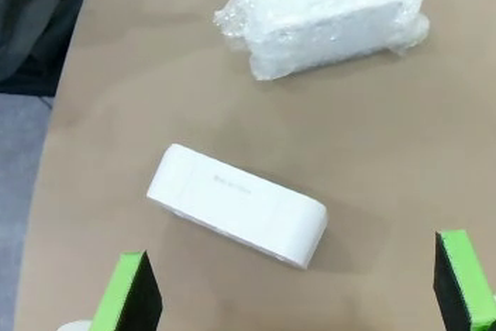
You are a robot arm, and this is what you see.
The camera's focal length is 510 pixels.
Input: Can you tell how far the white block at (254, 211) is from the camera, in cm? No need to be exact. Use a full sentence.
Output: From the look of it, the white block at (254, 211) is 37 cm from the camera.
Input: The white block at (254, 211): how long, in cm? No need to be exact. Use a full sentence.
Output: The actual length of the white block at (254, 211) is close to 13 cm.
Input: Judging by the image, how wide do you think the white block at (254, 211) is, in cm? No need to be exact. Use a full sentence.
Output: The estimated width of the white block at (254, 211) is 5 cm.
